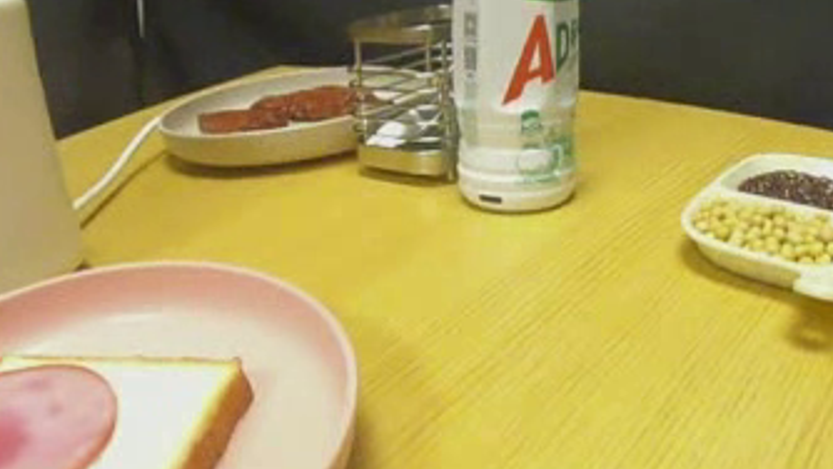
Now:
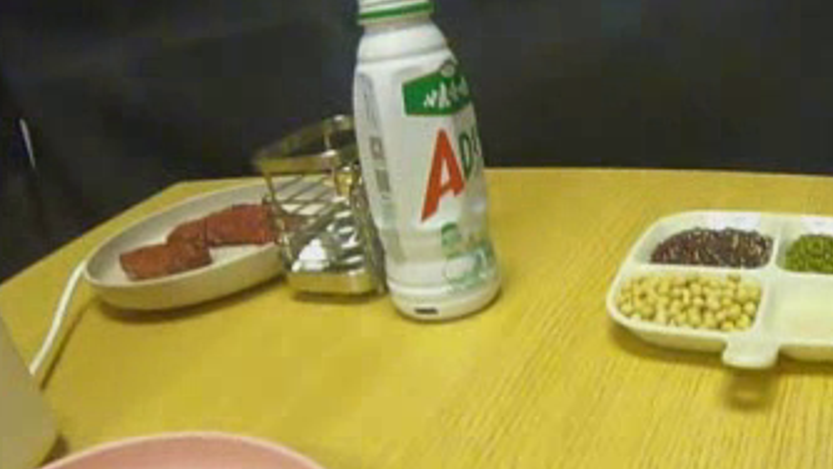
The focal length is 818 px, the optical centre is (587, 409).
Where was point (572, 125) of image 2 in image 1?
[683, 63]
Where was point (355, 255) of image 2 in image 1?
[430, 135]
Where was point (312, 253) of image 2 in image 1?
[389, 130]
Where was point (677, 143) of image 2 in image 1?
[790, 100]
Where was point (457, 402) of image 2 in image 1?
[501, 292]
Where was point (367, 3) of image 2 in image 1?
out of view
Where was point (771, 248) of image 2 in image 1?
out of view
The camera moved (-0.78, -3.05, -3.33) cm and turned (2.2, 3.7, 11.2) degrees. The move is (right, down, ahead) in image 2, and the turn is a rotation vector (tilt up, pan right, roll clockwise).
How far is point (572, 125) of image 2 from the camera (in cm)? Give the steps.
Match in image 1: (683, 63)
Lens distortion: too large to triangulate
Estimated depth ≈ 71.0 cm
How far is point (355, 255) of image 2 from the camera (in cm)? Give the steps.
Match in image 1: (430, 135)
Lens distortion: too large to triangulate
Estimated depth ≈ 47.0 cm
